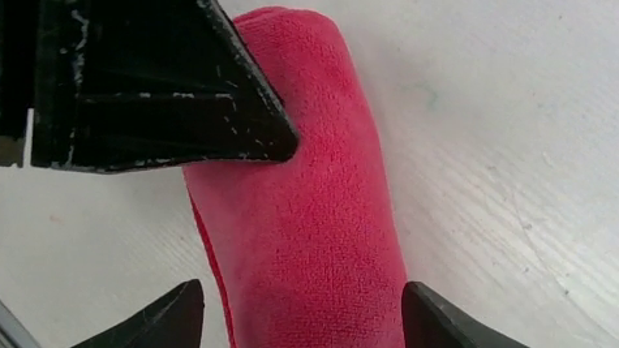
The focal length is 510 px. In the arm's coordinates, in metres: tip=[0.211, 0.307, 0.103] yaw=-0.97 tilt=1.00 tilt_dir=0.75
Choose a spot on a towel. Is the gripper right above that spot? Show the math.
Towel: at (300, 236)
Spot straight below the gripper: (318, 292)
Offset right in the image ≈ -0.006 m
Offset up in the image ≈ 0.019 m
Image right, in the arm's axes = (cos(yaw), sin(yaw)) = (cos(-0.97), sin(-0.97)) = (0.565, -0.825)
Image up, in the arm's axes = (-sin(yaw), cos(yaw)) = (0.825, 0.565)
Move = offset right · image right + offset up · image up = -0.006 · (0.565, -0.825) + 0.019 · (0.825, 0.565) = (0.012, 0.016) m
New position = tip + move = (0.211, 0.307) + (0.012, 0.016) = (0.223, 0.323) m
Length of the move = √(0.012² + 0.016²) = 0.02000 m
Lined up (within 0.02 m)? 0.02000 ≥ 0.02, so no
